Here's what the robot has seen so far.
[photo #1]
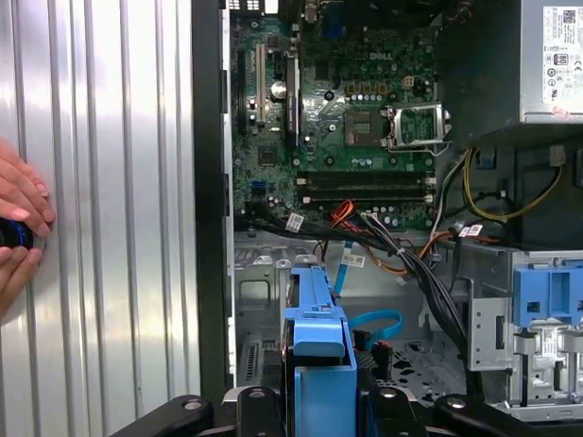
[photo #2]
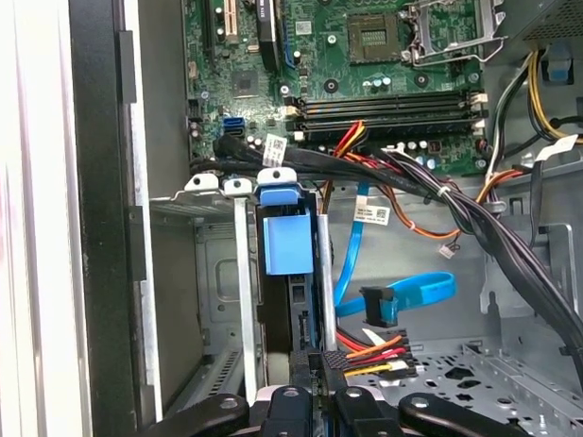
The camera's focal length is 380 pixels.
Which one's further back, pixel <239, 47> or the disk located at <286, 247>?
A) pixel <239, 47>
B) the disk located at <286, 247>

A

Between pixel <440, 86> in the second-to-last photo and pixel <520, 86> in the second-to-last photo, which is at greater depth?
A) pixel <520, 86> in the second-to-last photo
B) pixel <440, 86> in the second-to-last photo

B

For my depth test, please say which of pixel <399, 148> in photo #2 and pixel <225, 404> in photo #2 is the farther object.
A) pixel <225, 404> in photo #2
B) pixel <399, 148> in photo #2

B

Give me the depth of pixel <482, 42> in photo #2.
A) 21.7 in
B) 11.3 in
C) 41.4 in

B

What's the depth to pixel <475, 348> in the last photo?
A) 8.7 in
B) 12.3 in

B

